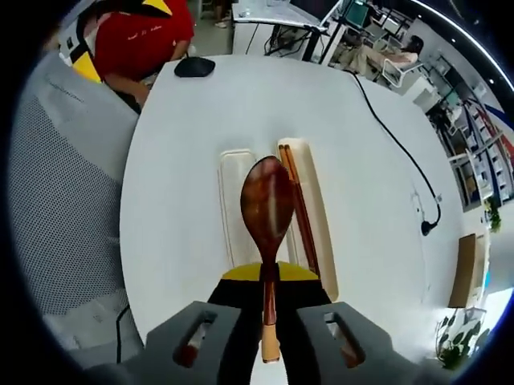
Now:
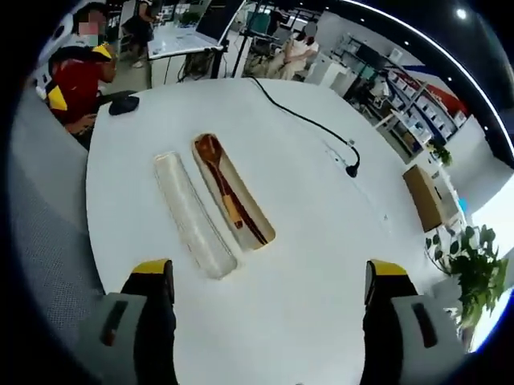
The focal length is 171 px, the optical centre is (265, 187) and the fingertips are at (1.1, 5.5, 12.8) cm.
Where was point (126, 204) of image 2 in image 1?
[174, 204]
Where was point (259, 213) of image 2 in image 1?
[329, 257]
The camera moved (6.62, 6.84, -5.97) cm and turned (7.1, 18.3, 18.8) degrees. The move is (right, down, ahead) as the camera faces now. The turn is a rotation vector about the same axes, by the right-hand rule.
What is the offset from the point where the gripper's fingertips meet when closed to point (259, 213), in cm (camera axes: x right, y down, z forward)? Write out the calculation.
Match in image 1: (329, 257)
Lens distortion: too large to triangulate
Estimated depth ≈ 26.1 cm
Right of the camera = (x − centre x) × depth ÷ focal length = (259 − 265) × 26.1 ÷ 171 = -0.9 cm
Down from the camera = (y − centre y) × depth ÷ focal length = (213 − 187) × 26.1 ÷ 171 = 4.0 cm
Offset = (right, down, depth) − fingertips = (-0.9, 4.0, 26.1) − (1.1, 5.5, 12.8) = (-2.0, -1.5, 13.3) cm
Would the fingertips close on that exact spot? no
